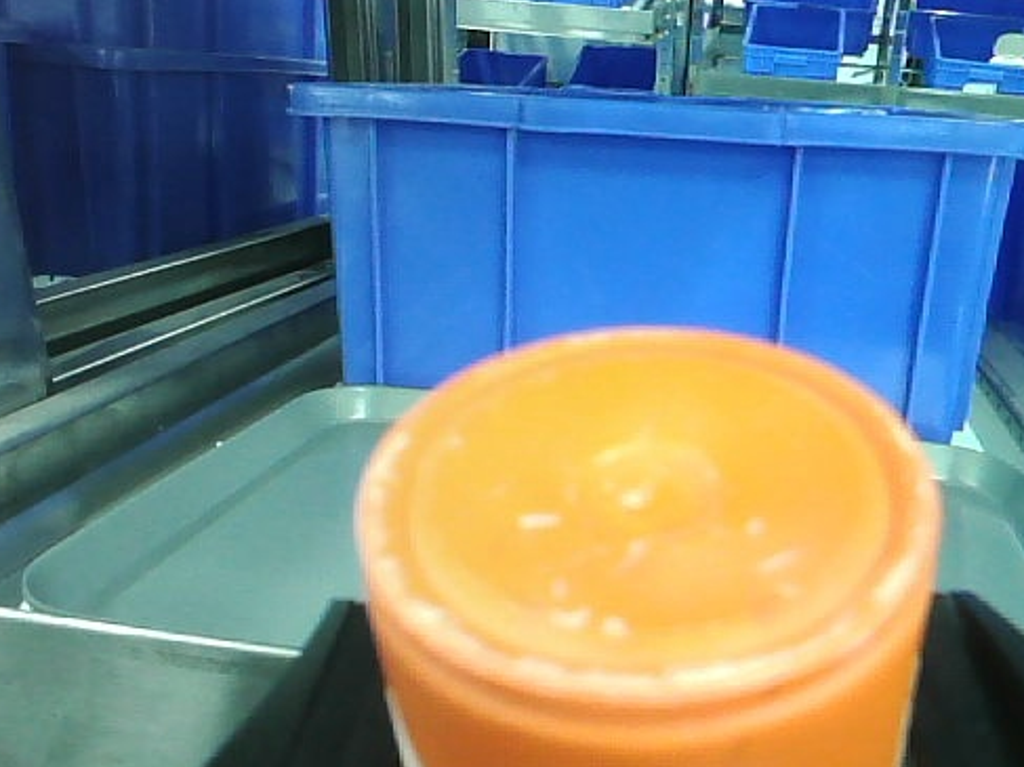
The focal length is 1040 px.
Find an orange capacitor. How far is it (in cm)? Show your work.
Position in the image: (652, 627)
Edge pixels: (371, 624), (926, 624)
Apparent size = 926 - 371 = 555 px
True size ~ 4.1 cm
Depth = focal length * true size / apparent size = 1040 * 4.1 / 555 = 7.7 cm
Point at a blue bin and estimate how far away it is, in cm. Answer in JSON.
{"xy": [661, 246], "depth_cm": 51.4}
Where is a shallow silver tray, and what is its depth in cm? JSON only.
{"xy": [219, 524], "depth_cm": 41.6}
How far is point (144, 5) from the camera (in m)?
0.794
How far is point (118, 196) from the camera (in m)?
0.804
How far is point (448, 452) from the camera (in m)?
0.087
